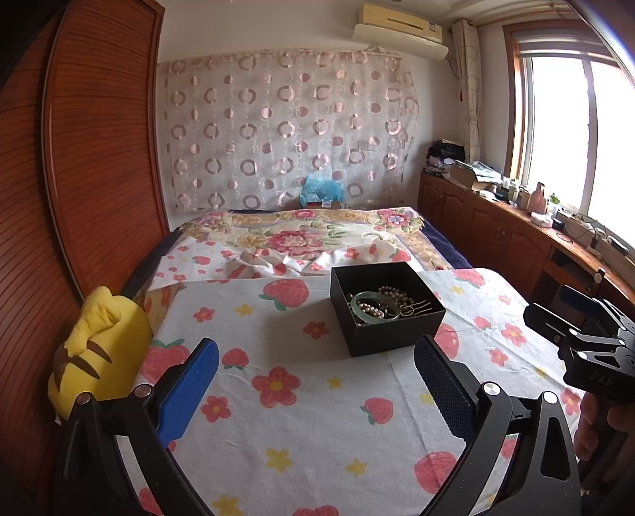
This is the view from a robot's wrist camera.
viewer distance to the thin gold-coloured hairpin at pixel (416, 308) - 13 inches
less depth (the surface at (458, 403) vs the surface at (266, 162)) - the surface at (458, 403)
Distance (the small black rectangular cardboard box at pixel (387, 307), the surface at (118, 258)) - 39 inches
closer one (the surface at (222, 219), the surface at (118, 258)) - the surface at (118, 258)
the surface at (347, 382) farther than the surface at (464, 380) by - 8 inches
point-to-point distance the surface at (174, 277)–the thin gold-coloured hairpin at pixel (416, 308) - 31 inches
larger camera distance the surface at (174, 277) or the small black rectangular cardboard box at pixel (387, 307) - the surface at (174, 277)
